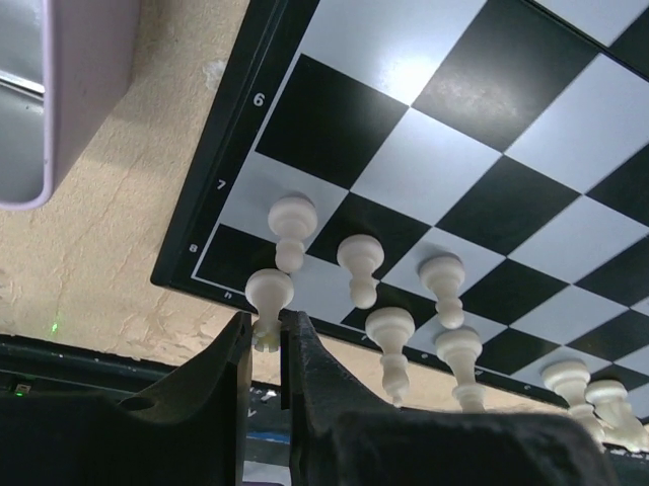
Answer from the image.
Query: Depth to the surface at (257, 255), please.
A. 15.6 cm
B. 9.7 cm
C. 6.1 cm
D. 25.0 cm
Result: A
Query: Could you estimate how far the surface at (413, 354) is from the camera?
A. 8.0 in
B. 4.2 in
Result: A
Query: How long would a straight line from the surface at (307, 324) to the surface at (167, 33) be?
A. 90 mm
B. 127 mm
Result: A
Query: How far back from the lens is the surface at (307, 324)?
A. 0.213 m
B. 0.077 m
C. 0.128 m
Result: C
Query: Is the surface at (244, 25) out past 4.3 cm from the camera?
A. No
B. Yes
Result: B
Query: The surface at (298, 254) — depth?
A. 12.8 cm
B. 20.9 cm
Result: A
